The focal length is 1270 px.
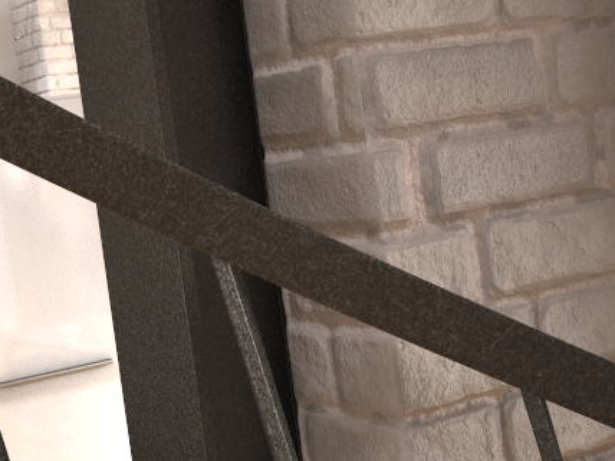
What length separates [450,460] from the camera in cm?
101

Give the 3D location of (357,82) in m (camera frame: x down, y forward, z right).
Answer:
(-0.11, 0.96, 0.04)

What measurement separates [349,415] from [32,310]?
13.6 feet

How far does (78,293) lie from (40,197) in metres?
0.43

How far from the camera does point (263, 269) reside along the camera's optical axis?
84cm

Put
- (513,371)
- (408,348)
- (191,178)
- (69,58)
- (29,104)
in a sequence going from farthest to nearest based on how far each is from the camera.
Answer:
(69,58) > (408,348) > (513,371) > (191,178) > (29,104)

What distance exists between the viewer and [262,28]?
1047 mm

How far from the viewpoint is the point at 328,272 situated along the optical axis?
854 millimetres

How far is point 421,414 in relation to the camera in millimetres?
992

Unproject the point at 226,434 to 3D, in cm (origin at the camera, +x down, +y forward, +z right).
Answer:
(17, 108, -7)

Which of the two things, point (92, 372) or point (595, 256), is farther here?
point (92, 372)

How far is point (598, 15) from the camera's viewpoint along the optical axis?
1110mm

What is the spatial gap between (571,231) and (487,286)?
0.10 m

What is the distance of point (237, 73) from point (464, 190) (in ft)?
0.72

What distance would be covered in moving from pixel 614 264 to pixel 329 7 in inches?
13.5

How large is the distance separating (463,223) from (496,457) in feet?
0.62

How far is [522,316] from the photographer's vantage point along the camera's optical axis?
1.05 meters

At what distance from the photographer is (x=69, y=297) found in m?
5.10

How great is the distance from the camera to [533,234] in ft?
3.49

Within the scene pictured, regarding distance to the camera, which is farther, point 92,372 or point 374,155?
point 92,372

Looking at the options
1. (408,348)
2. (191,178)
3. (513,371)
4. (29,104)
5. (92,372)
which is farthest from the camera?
(92,372)

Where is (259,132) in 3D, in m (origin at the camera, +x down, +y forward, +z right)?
(-0.08, 1.10, -0.04)

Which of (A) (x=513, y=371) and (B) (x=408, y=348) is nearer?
(A) (x=513, y=371)
